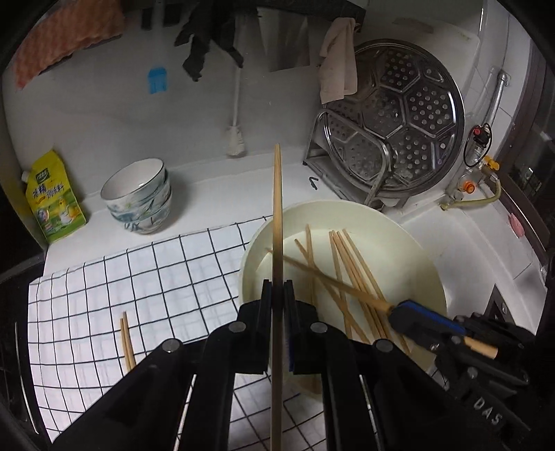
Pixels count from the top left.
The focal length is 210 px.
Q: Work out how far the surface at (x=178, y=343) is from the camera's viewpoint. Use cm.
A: ~6.6 cm
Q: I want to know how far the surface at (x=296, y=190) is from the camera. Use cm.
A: ~46.1 cm
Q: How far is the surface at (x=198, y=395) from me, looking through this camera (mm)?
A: ~43 mm
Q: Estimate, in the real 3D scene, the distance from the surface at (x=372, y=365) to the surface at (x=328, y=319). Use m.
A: ~0.208 m
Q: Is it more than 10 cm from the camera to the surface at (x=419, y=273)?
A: Yes
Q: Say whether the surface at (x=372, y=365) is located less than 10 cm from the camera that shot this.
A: Yes
